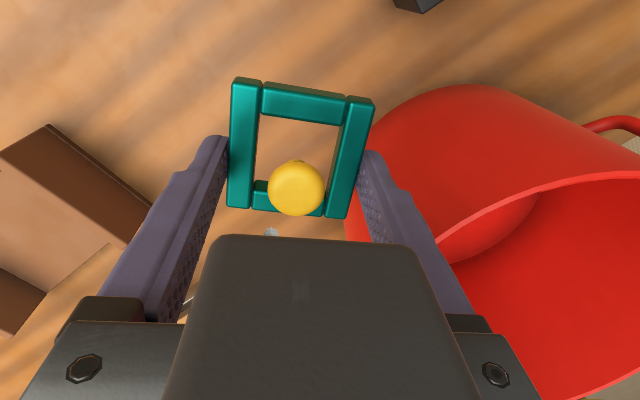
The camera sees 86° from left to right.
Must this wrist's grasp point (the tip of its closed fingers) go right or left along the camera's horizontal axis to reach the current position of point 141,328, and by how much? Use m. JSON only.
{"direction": "left", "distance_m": 0.018}

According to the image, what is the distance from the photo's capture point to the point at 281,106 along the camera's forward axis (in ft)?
0.462

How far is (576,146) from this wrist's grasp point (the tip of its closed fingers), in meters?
0.148

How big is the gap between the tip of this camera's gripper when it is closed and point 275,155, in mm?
165

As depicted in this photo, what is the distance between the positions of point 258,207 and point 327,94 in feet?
0.203

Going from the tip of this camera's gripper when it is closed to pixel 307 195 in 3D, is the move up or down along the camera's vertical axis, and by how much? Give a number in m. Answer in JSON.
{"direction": "down", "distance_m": 0.018}

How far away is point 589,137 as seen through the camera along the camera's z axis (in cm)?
19.6

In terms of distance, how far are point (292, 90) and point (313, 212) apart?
0.060 meters

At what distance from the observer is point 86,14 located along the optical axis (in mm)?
257

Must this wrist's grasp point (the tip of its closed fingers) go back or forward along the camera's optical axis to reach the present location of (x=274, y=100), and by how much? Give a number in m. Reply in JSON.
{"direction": "back", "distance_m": 0.028}

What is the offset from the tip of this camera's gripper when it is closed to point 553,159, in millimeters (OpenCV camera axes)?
(129, 0, 5)

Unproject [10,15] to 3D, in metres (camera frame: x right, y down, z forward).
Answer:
(-0.228, -0.136, 0.254)

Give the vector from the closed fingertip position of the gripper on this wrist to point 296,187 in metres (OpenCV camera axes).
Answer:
(0.004, 0.015, -0.040)

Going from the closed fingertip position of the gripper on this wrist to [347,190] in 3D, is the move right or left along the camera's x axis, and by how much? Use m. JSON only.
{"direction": "right", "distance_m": 0.026}

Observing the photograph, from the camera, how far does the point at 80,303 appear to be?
0.231 feet

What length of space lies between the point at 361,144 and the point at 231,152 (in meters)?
0.057

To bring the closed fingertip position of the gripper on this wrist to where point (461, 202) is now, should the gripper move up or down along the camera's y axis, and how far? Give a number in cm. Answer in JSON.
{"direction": "down", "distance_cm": 2.1}

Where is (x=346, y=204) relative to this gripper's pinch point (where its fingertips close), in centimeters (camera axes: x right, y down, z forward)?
(2.5, 2.2, 0.2)

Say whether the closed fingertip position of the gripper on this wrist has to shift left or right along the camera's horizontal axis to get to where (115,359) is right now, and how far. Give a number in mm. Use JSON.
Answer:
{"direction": "left", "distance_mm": 20}

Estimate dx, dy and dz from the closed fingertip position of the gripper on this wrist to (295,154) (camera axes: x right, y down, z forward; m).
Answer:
(-0.011, -0.023, 0.161)
